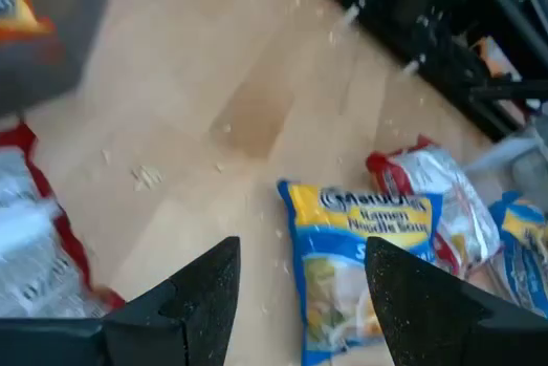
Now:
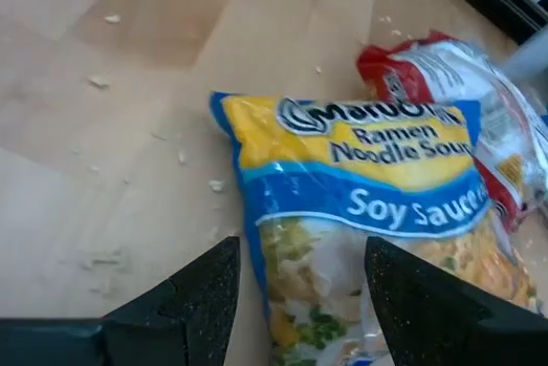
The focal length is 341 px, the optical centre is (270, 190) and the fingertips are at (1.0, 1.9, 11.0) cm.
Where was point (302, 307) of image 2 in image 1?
[325, 305]
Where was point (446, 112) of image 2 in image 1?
[418, 202]
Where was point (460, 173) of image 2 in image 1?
[418, 243]
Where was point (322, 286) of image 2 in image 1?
[337, 295]
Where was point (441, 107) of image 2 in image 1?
[416, 198]
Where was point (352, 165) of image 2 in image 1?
[358, 231]
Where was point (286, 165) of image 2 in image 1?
[321, 227]
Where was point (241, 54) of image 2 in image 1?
[295, 150]
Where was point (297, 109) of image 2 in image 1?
[329, 195]
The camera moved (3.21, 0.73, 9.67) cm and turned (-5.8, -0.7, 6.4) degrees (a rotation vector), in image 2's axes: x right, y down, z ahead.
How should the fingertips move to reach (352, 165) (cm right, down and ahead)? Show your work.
In image 1: (358, 231)
Lens distortion: small, but the point shifts too little to triangulate reliably
Depth ~ 12.6 cm
Right of the camera = (x - centre x) * depth / focal length = (352 - 270) * 12.6 / 341 = 3.0 cm
Down from the camera = (y - centre y) * depth / focal length = (165 - 190) * 12.6 / 341 = -0.9 cm
Offset = (right, down, depth) - fingertips = (3.0, -0.9, 12.6) - (1.0, 1.9, 11.0) = (2.0, -2.8, 1.6) cm
Between the fingers? no
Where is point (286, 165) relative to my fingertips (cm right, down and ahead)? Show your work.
In image 1: (321, 227)
Lens distortion: small
Corrected for the turn = (321, 227) rotated by (5.8, 0.7, -6.4) degrees = (327, 186)
Shift in x = 327 - 286 = 41 px
Pixels from centre = 327 - 270 = 57 px
Depth = (focal length * move right - pixels from centre * move ahead) / shift = (341 * 3.21 - 57 * 9.67) / 41 = (1094.61 - 551.19) / 41 = 543.42 / 41 = 13.3 cm
Right of the camera = (x - centre x) * depth / focal length = (286 - 270) * 13.3 / 341 = 0.6 cm
Down from the camera = (y - centre y) * depth / focal length = (165 - 190) * 13.3 / 341 = -1.0 cm
Offset = (right, down, depth) - fingertips = (0.6, -1.0, 13.3) - (1.0, 1.9, 11.0) = (-0.4, -2.9, 2.3) cm
Between the fingers? no
